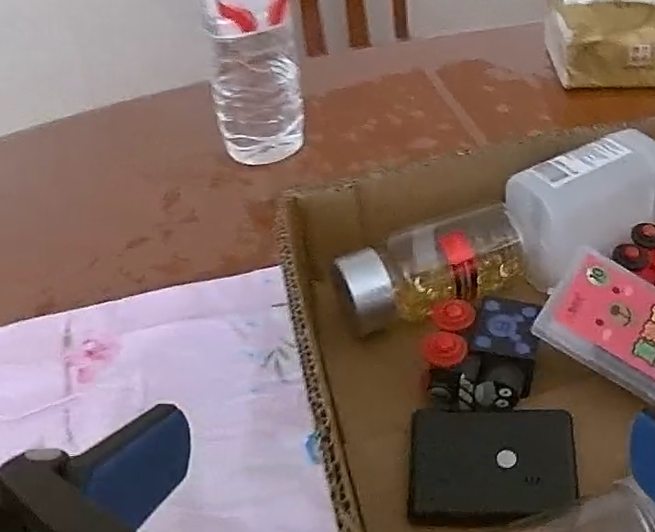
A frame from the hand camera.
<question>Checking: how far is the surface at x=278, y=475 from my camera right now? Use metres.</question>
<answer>roughly 0.297 metres</answer>
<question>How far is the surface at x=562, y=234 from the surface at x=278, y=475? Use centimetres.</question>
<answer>roughly 17.5 centimetres</answer>
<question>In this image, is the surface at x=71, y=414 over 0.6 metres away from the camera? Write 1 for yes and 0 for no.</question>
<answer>0</answer>
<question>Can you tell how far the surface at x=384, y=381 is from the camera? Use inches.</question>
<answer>roughly 12.4 inches</answer>
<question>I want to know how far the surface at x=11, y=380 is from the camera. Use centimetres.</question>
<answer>roughly 36.1 centimetres</answer>
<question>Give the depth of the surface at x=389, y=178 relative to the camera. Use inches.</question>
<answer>roughly 13.6 inches</answer>
